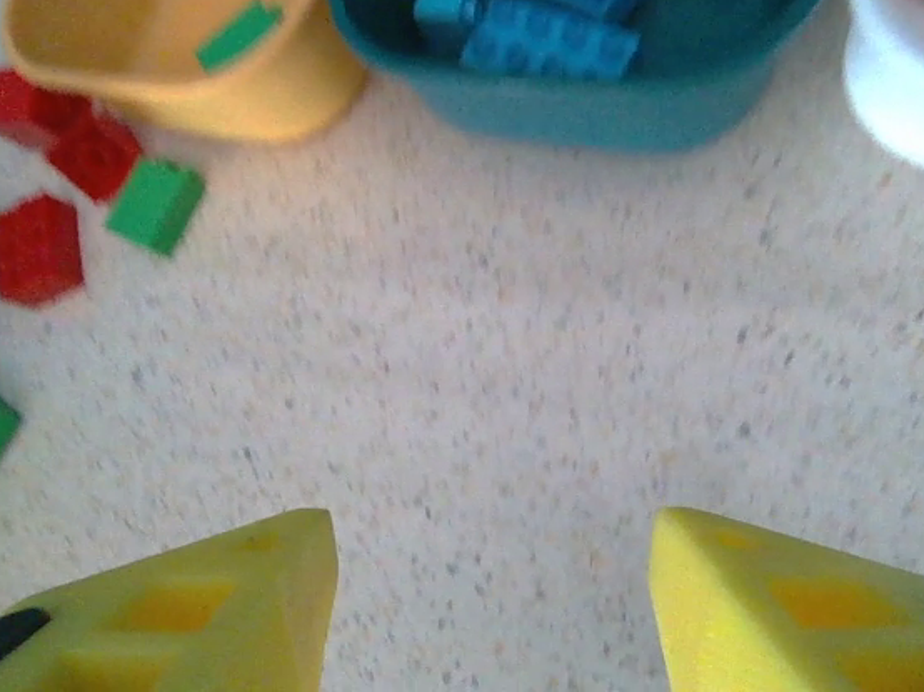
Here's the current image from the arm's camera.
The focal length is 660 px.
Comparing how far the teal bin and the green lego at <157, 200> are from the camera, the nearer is the teal bin.
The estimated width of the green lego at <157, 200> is 3.4cm.
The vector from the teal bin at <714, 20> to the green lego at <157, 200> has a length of 24.9cm.
